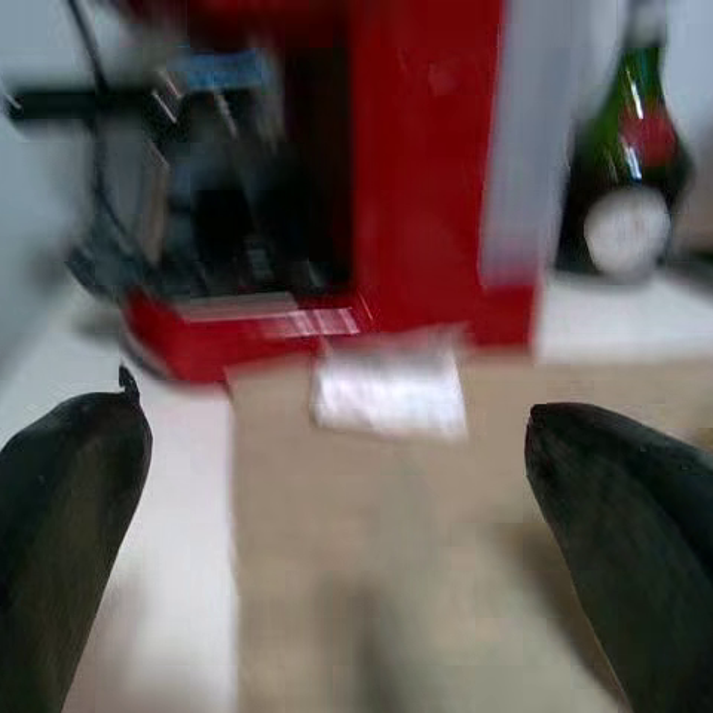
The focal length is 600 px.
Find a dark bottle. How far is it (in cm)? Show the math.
Location: (630, 171)
Endpoints: (581, 130), (683, 148)
Size in the image = √((683 - 581)² + (148 - 130)²) = 104 px
True size ≈ 7.0 cm
Distance from the camera = focal length · true size / size in the image = 600 · 7.0 / 104 = 40.4 cm
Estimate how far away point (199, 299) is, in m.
0.355
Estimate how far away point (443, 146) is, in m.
0.292
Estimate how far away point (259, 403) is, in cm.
30.6
